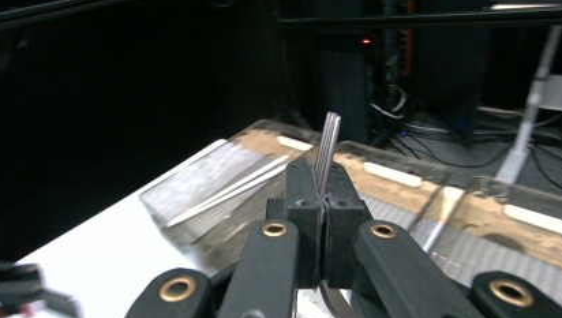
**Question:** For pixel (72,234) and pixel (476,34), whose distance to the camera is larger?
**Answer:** pixel (476,34)

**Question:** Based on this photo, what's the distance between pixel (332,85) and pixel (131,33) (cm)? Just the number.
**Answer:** 88.3

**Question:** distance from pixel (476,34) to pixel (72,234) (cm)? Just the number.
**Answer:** 142.1

